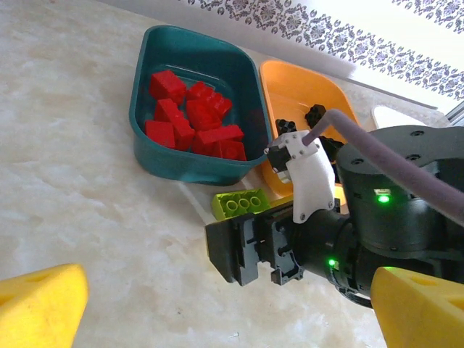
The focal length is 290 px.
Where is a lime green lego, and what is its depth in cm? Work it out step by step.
Pixel: (230, 204)
Endpoints: (212, 208), (266, 197)
Apparent span = √((266 − 212)² + (208 − 197)²) = 55 px
Real span ≈ 6.8 cm
Depth = focal length × real span / apparent span = 290 × 6.8 / 55 = 35.9 cm
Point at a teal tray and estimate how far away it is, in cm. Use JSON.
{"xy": [197, 57], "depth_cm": 44.7}
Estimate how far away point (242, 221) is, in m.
0.232
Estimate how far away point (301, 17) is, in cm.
57.7
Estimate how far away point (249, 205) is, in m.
0.334
